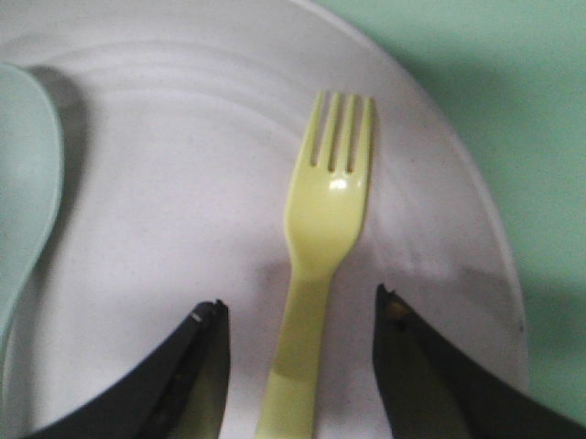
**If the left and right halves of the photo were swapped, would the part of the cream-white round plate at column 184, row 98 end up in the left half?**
no

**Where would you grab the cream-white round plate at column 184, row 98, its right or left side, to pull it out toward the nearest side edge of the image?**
left

